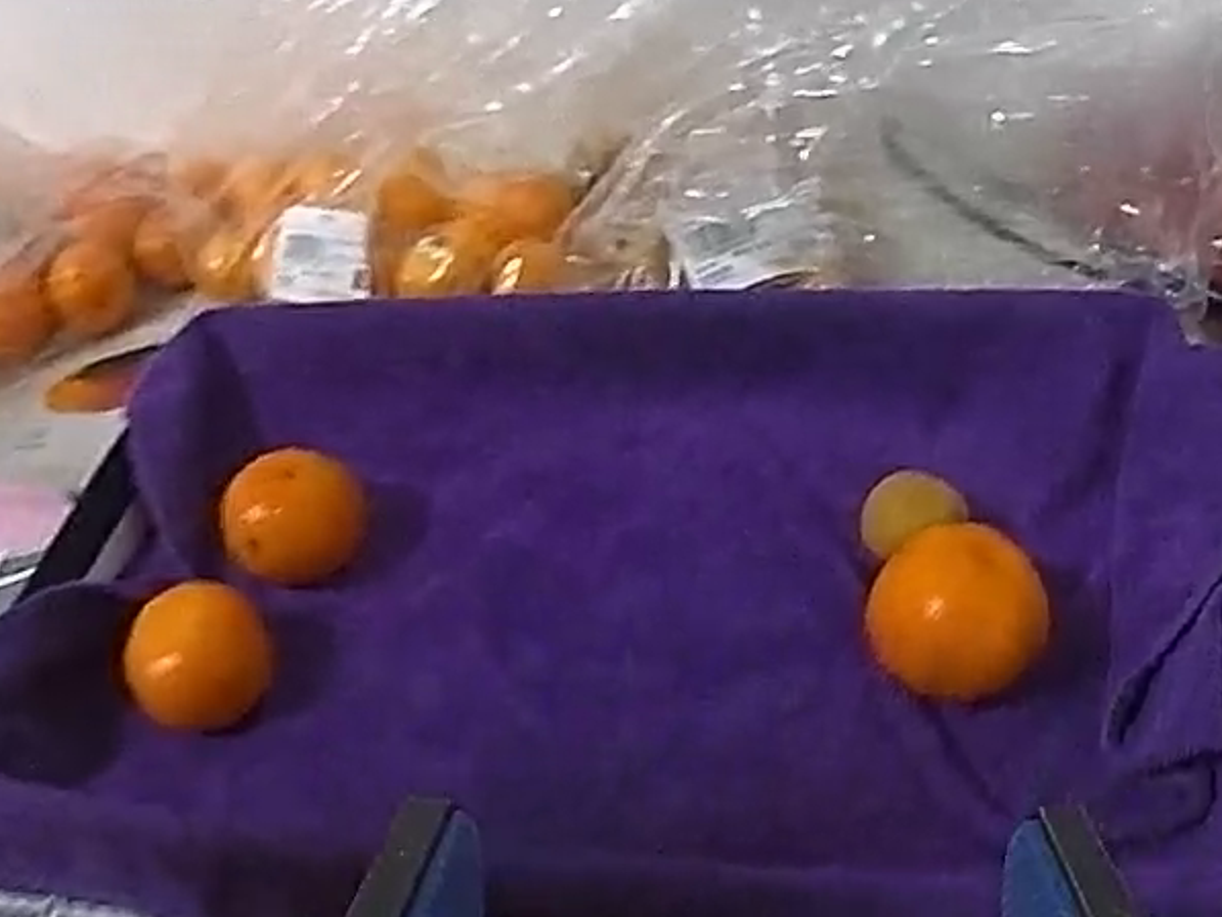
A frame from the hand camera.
- If this image were displayed normally, would the orange @ column 958, row 621 show up on the right or left half? Format: JSON
- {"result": "right"}
- Which direction, left or right, would a camera pan that heads away from the orange @ column 958, row 621? Format: JSON
- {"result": "left"}
